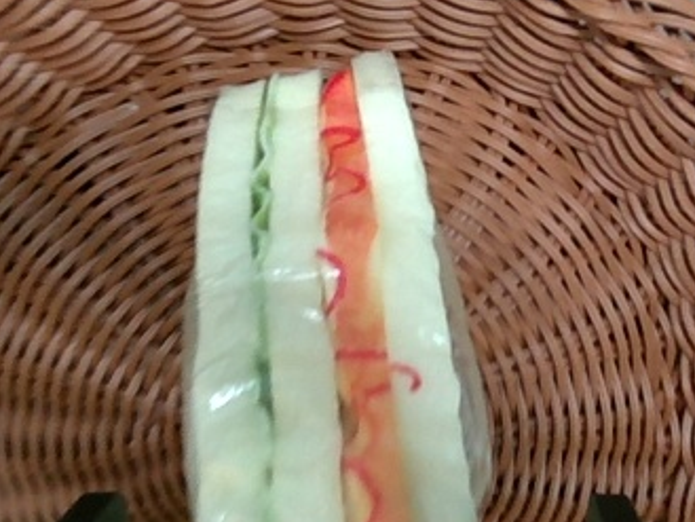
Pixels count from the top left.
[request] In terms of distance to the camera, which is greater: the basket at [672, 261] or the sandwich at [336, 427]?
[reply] the basket
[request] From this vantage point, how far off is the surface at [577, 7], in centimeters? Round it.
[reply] 18 centimeters
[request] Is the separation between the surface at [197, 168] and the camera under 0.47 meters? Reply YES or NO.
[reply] YES
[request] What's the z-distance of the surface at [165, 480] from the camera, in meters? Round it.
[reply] 0.25 meters
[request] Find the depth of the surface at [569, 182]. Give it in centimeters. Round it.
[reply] 23 centimeters
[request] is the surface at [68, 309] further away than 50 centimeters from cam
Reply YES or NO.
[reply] NO
